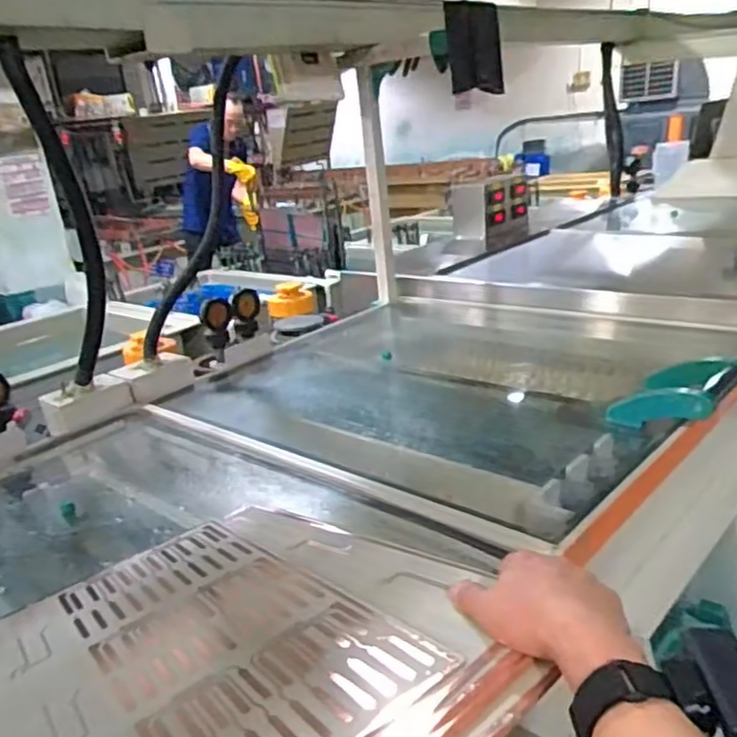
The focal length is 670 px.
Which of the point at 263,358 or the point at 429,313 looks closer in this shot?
the point at 263,358

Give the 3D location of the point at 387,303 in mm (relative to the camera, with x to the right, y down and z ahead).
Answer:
(54, -189, 2006)

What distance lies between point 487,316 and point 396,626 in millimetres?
1522

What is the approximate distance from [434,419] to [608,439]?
289 millimetres

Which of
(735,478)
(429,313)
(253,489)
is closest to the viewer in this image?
(253,489)

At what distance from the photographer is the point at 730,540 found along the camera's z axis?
1126 millimetres

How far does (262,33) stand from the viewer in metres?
1.543

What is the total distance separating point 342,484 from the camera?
1.009 meters

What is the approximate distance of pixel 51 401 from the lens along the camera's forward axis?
1288 millimetres

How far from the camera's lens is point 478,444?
110.2 centimetres

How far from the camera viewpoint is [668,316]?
58.66 inches

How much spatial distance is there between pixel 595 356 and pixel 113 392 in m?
1.166

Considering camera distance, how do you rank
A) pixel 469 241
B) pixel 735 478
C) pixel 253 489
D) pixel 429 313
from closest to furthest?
pixel 253 489
pixel 735 478
pixel 429 313
pixel 469 241

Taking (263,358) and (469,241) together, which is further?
(469,241)

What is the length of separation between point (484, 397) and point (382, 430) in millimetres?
193

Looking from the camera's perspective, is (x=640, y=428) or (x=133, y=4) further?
(x=133, y=4)

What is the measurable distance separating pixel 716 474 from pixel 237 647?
3.183 ft

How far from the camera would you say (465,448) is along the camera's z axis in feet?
3.625

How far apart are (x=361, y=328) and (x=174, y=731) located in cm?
144.6

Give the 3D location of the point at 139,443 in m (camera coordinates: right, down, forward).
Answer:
(-0.478, 0.158, 1.375)

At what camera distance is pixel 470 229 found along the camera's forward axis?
252.1 cm

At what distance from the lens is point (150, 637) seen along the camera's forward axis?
617 millimetres

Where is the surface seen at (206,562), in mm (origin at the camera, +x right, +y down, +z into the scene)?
(-187, 224, 753)
